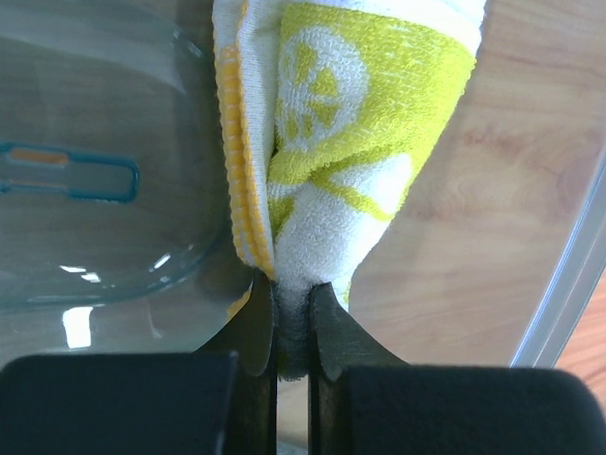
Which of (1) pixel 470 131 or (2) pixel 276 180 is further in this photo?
(1) pixel 470 131

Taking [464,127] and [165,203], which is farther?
[464,127]

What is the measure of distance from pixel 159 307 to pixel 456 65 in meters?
0.13

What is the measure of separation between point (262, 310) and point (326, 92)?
57 millimetres

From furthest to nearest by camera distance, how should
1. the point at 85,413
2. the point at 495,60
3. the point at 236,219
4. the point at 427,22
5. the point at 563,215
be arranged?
1. the point at 563,215
2. the point at 495,60
3. the point at 236,219
4. the point at 427,22
5. the point at 85,413

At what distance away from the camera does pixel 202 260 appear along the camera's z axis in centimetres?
15.1

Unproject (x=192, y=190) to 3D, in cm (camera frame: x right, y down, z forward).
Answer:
(-3.8, -1.3, 13.9)

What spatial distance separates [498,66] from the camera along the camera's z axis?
0.599 feet

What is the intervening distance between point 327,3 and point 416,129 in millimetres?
38

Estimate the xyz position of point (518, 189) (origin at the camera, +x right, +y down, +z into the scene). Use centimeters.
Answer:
(11.9, -2.1, 22.1)

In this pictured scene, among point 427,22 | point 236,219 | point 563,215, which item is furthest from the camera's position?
point 563,215

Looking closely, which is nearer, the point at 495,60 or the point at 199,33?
the point at 199,33

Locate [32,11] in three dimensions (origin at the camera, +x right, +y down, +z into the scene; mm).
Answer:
(-70, -56, 102)

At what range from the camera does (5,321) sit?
127 millimetres

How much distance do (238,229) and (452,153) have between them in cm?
11.8

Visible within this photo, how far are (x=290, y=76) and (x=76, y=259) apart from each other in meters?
0.09

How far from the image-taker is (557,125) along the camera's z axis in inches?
8.47

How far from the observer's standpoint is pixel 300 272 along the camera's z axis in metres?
0.12

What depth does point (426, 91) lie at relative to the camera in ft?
0.33

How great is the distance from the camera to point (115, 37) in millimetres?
112

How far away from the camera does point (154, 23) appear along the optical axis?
0.376 ft

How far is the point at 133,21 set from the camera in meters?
0.11

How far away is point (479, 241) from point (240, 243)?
0.501ft
